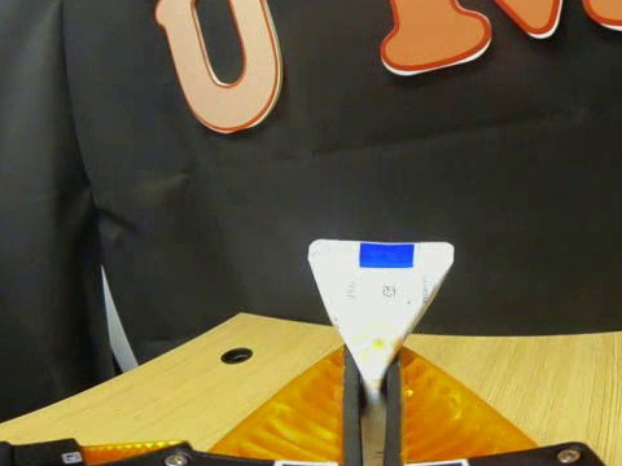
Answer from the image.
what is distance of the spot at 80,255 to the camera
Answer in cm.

That's 85.2 cm.

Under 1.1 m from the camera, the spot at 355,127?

yes

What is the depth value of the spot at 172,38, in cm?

Looks like 63.7 cm.

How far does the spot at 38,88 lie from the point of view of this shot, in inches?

The depth is 29.7 in.

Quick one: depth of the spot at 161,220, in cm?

It's 80.2 cm away.

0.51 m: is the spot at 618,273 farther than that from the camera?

no

